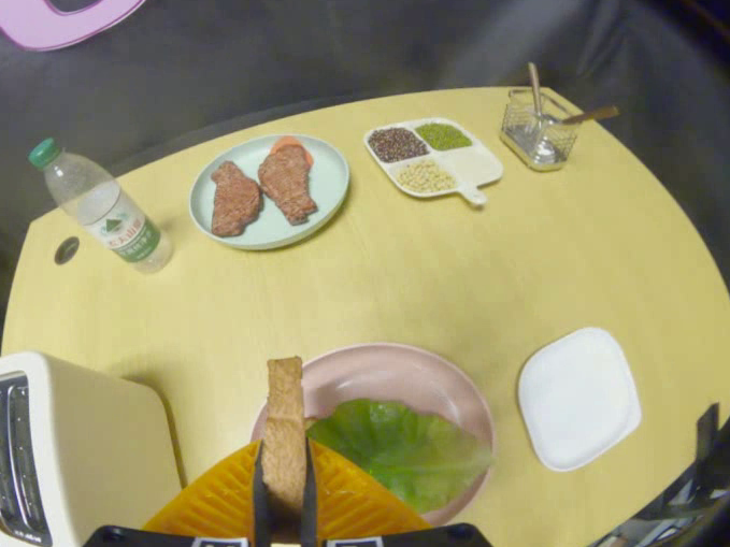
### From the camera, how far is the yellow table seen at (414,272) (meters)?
0.374 meters

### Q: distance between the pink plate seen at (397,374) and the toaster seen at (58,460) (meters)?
0.274 meters

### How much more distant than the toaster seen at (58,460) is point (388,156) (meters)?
0.337 meters

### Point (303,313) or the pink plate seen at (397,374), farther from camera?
point (303,313)

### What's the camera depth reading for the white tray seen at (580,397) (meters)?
0.281 meters

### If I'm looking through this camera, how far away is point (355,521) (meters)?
0.074 meters

